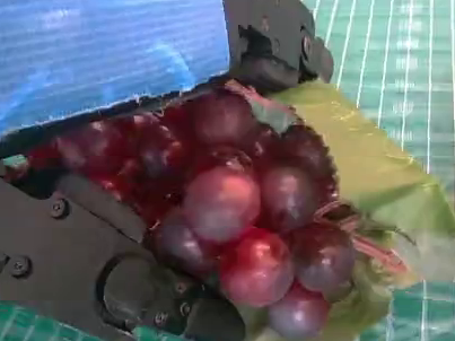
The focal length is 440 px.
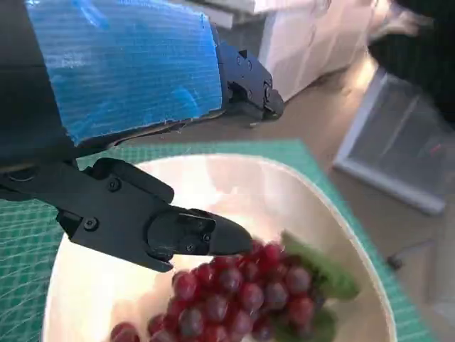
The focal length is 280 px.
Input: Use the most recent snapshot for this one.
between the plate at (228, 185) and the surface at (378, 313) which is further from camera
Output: the plate at (228, 185)
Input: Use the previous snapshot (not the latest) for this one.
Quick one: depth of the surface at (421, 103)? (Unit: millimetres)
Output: 187 millimetres
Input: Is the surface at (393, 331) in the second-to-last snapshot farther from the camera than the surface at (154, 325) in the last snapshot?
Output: nope
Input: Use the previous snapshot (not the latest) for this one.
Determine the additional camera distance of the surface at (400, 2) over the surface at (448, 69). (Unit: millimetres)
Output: 40 millimetres
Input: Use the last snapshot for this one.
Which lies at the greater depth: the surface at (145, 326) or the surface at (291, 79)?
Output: the surface at (291, 79)
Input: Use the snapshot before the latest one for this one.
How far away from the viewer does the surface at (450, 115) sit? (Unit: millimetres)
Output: 179 millimetres
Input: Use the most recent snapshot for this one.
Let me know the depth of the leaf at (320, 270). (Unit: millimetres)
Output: 216 millimetres
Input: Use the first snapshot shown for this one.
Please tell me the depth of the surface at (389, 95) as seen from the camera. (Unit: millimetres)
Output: 193 millimetres
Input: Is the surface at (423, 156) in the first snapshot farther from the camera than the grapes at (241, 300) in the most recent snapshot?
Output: nope
